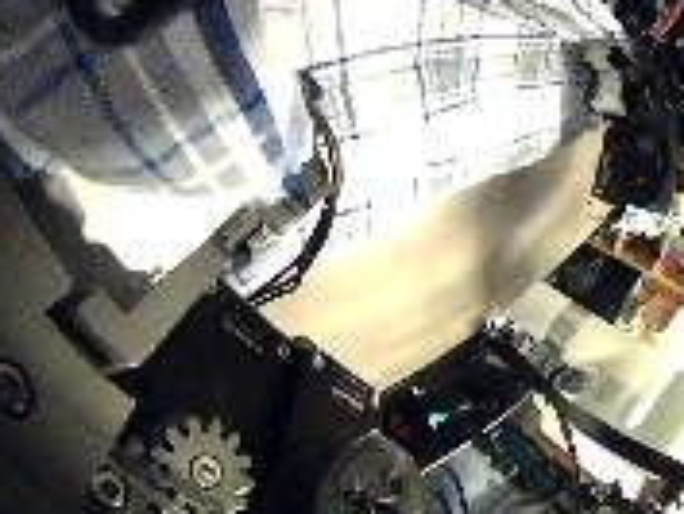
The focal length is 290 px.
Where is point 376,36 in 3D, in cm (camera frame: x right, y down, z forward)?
(1.3, -10.0, 10.9)

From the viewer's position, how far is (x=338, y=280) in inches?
8.72

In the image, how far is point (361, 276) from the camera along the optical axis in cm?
22.9

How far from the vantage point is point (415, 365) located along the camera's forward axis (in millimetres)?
344

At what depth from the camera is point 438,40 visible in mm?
118

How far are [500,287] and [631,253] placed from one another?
2535mm

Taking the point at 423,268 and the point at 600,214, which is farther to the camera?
the point at 600,214

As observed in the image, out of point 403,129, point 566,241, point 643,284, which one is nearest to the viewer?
point 403,129

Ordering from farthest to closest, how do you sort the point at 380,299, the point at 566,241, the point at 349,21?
the point at 566,241 > the point at 380,299 > the point at 349,21

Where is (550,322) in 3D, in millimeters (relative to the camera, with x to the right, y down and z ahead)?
(333, 127, 413)

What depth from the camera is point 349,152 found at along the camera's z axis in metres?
0.144

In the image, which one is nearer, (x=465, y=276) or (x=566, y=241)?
(x=465, y=276)

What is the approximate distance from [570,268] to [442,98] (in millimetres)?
2361

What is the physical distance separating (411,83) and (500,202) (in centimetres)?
17.1

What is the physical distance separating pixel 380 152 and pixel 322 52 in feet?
0.203

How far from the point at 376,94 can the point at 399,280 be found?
0.159 m

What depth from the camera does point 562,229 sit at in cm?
33.7

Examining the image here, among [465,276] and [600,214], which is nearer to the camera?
[465,276]

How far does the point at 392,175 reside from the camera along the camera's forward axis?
0.163m

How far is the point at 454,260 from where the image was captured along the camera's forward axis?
264 mm

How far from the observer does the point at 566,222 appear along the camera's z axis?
0.333 meters

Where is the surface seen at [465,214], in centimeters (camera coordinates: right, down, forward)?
(10.6, -3.4, 23.7)

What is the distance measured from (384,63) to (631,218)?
5.603ft
